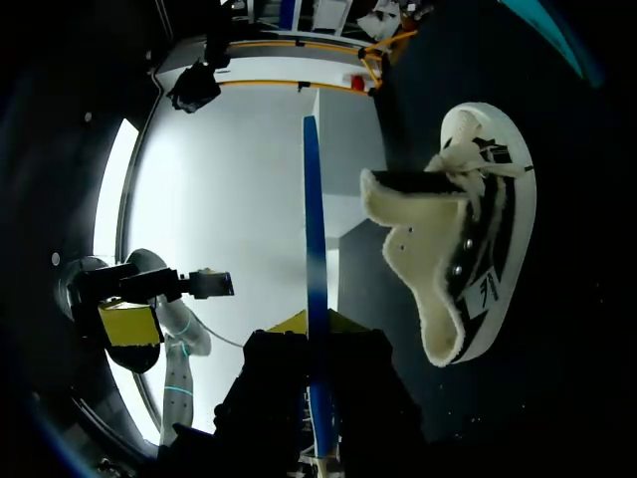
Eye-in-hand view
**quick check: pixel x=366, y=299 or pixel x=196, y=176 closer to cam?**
Pixel x=366, y=299

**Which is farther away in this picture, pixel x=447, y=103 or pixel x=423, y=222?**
Pixel x=447, y=103

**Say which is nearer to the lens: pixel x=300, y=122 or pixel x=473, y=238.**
Pixel x=473, y=238

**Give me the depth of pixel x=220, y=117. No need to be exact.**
About 162 centimeters

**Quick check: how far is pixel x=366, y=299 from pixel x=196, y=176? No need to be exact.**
About 167 centimeters

